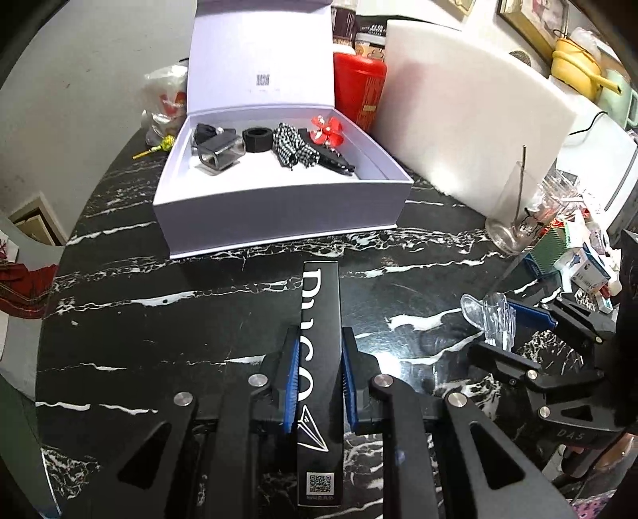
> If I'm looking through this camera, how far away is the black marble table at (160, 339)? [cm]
14.4 centimetres
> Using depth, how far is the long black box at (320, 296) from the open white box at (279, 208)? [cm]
9.7 centimetres
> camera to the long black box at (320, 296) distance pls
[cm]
11.7 centimetres
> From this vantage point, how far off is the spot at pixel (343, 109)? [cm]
34.2 centimetres
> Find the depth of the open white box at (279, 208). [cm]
18.6 centimetres
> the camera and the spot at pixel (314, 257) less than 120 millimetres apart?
nope
